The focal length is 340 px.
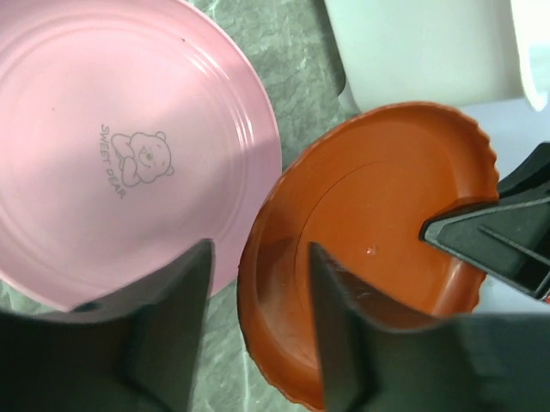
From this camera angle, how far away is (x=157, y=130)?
0.224m

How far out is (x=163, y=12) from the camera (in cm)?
21.3

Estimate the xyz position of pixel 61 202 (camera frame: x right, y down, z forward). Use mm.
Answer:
(-120, -3, 189)

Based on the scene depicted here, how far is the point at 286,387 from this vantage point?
0.536ft

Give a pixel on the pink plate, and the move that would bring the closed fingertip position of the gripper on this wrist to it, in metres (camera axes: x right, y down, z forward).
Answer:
[112,146], offset (-0.093, -0.056, 0.056)

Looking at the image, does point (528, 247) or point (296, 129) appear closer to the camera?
point (528, 247)

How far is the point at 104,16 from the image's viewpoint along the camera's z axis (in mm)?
197

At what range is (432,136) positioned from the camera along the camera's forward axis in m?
0.184

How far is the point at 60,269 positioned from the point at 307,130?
23.3cm

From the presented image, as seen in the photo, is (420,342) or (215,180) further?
(215,180)

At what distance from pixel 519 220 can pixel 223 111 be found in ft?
0.698

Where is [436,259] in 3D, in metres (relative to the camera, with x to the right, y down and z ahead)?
(0.108, 0.034, 0.221)

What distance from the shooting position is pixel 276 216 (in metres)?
0.154

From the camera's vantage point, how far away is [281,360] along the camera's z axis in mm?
170

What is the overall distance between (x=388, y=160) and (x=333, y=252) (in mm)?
58

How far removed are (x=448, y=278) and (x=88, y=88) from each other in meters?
0.259

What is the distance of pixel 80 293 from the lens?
0.197 m

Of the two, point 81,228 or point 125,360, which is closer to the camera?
point 125,360
